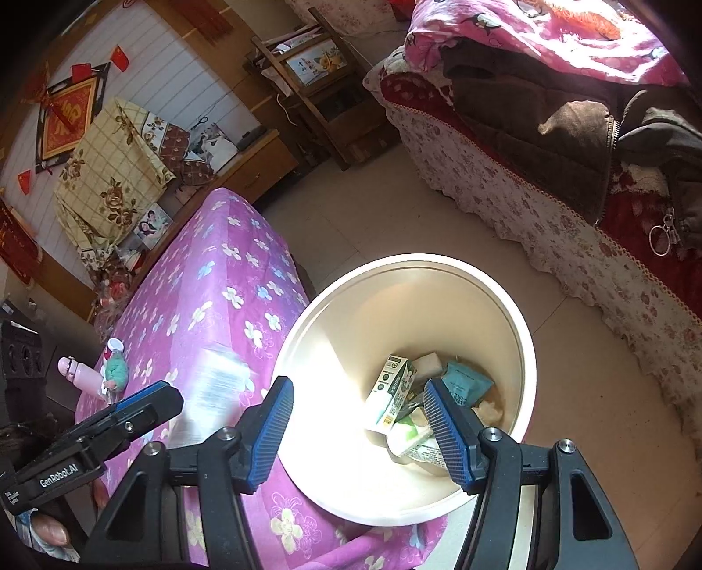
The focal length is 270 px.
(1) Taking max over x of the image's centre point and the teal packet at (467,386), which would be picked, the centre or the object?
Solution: the object
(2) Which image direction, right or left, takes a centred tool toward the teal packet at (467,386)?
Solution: right
